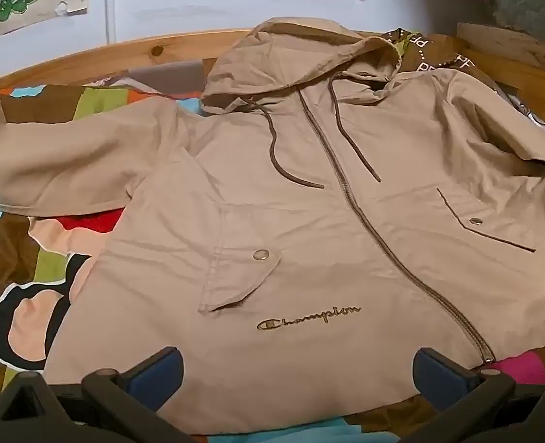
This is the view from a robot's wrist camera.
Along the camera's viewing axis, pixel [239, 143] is 19.7 inches out.
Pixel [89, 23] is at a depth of 22.9 inches.
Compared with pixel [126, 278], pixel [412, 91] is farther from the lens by 10.9 inches.
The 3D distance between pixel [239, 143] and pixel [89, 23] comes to 17.7 inches.
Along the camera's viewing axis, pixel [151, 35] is 25.0 inches out.
